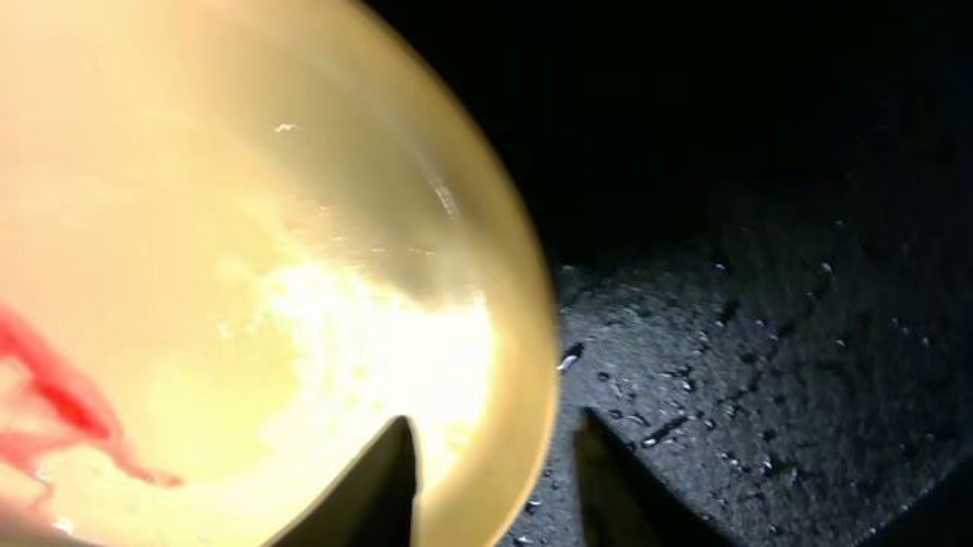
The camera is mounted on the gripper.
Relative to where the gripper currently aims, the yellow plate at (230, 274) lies 59 millimetres to the left and 23 millimetres up.
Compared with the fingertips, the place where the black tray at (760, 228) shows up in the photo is higher.
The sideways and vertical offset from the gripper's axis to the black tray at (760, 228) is 60 millimetres to the right and 36 millimetres up.
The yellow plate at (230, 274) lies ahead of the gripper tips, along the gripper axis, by 32 millimetres.
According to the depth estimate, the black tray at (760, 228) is 105 millimetres from the camera.
